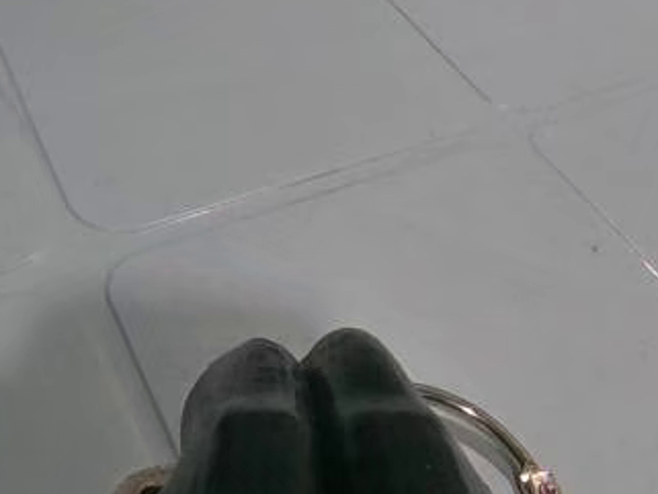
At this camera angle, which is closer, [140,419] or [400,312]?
[140,419]

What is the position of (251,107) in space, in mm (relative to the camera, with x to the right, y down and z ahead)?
(-17, -29, 176)

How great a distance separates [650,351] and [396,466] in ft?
0.361

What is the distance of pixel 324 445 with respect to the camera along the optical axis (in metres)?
0.072

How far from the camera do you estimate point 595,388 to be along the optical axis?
0.158 metres

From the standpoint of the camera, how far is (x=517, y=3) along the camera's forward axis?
0.842ft

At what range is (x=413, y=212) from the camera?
0.584 feet

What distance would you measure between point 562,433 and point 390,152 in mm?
65

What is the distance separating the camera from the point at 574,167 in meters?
0.192

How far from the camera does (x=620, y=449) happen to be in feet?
0.485

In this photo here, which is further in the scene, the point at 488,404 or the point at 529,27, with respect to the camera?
the point at 529,27

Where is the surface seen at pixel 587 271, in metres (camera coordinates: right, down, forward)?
(0.056, 0.006, 0.192)

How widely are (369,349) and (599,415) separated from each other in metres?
0.079

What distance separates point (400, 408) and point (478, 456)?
0.063 m

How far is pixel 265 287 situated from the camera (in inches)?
6.18

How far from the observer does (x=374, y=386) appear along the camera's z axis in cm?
7.9

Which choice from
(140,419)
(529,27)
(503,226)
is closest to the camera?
(140,419)

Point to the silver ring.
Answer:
[517, 480]
